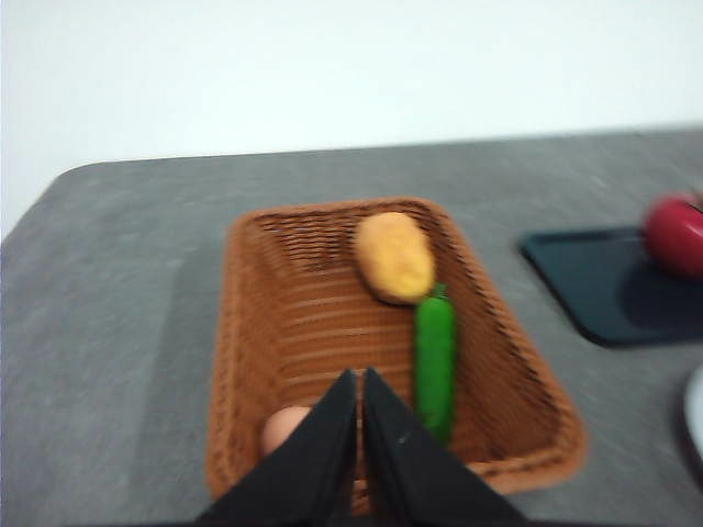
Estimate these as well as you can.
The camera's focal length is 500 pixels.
closest between the point at (347,261) and the point at (388,376): point at (388,376)
wicker basket position in the image: (276,331)
nearer of the point at (124,102) and the green vegetable: green vegetable
